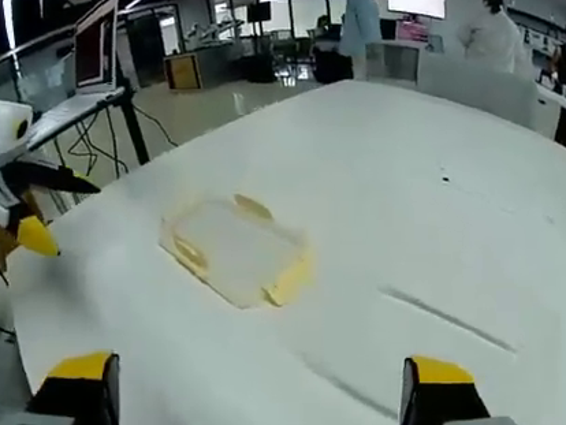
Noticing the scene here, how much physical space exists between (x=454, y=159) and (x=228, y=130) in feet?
1.603

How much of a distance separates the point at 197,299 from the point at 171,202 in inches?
7.61

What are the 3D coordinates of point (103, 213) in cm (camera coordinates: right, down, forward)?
(-29.2, 0.1, 40.4)

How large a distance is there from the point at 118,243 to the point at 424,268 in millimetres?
380

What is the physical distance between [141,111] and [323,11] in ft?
11.910

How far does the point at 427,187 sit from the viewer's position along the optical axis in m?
0.399

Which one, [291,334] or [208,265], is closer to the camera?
[291,334]

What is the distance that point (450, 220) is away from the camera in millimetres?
336

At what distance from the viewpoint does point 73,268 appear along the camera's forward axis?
0.304 meters

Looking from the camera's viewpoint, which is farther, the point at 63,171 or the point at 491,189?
the point at 491,189

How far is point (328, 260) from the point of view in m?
0.300

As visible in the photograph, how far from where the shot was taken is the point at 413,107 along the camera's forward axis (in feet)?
2.425

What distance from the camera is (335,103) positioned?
76.6 cm

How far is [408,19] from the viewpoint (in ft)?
7.180

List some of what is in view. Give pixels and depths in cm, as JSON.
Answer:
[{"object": "container", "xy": [235, 250], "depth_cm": 31.4}, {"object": "laptop", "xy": [92, 48], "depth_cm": 52.2}, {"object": "screen", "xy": [420, 0], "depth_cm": 190.6}, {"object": "white table", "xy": [475, 226], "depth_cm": 32.4}]

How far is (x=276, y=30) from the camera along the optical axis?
4653 millimetres

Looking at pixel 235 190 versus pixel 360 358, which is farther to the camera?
pixel 235 190

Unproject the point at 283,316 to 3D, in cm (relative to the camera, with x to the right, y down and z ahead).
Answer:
(0.2, 9.4, 24.8)
